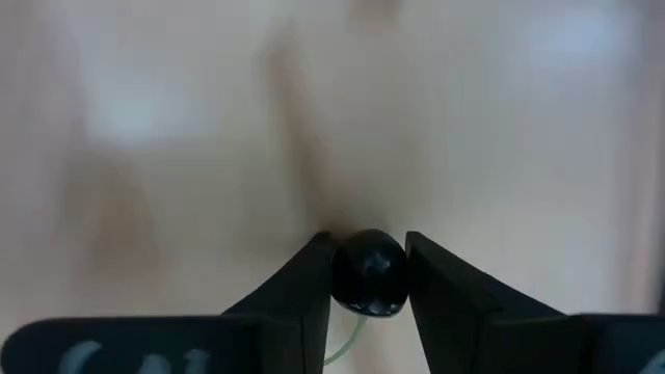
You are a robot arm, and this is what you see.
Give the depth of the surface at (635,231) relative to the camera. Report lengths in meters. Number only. 0.130
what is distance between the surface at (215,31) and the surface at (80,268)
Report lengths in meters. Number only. 0.074
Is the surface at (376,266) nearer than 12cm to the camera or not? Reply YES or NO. YES
